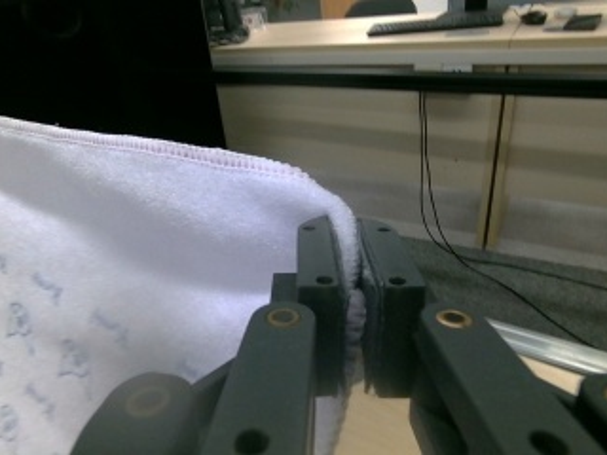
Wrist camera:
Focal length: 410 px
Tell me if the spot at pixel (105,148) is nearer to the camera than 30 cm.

Yep.

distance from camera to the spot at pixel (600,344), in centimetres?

111.9 cm.

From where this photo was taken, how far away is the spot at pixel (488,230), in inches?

57.5 in.

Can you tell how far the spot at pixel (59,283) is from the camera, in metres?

0.169 m.

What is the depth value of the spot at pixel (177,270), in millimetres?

149 mm.

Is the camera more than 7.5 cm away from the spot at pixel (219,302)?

Yep.

